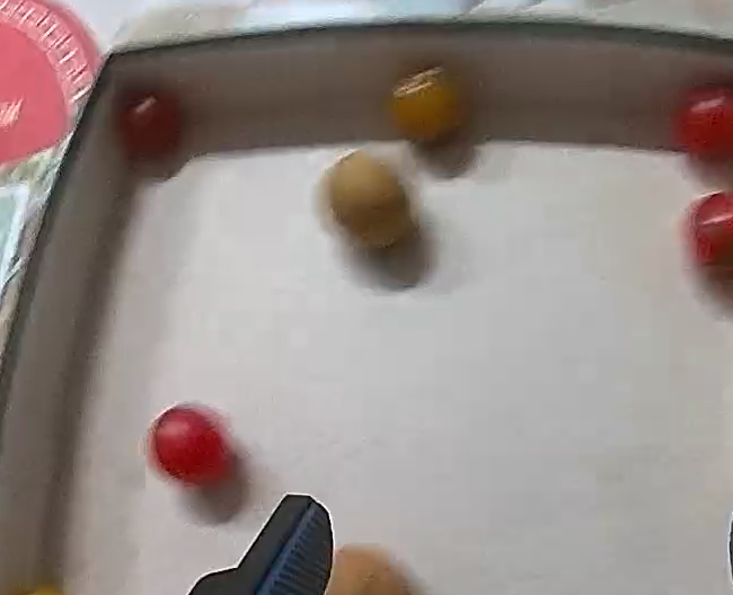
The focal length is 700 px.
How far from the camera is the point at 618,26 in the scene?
0.588 ft

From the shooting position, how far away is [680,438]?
0.16m

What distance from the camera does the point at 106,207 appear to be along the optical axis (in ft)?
0.73

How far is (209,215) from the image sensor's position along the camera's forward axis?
21.9 cm

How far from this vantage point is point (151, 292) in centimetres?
21.3

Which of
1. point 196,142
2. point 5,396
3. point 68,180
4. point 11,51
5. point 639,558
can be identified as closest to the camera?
point 639,558

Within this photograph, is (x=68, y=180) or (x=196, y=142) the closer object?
(x=68, y=180)

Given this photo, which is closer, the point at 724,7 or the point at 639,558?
the point at 639,558

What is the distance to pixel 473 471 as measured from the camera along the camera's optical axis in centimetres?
17.0

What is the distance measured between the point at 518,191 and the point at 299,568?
13.4 centimetres

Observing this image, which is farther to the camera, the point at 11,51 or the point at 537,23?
the point at 11,51

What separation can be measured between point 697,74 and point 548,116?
0.159 feet

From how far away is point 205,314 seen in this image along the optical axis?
205 millimetres

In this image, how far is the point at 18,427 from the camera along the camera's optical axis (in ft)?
0.59

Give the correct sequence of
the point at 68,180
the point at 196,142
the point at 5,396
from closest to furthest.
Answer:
the point at 5,396
the point at 68,180
the point at 196,142

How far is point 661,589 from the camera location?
148mm

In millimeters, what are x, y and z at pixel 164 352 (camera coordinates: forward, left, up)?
(204, 62, -16)

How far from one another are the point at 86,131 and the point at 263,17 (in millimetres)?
87

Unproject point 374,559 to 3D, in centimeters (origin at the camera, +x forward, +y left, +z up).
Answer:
(15.0, 0.0, -5.9)

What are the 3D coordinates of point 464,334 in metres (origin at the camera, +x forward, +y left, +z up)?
(0.185, -0.026, -0.010)

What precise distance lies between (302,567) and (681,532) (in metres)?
0.10

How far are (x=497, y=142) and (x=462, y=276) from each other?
0.05m

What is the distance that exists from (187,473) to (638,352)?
122 millimetres
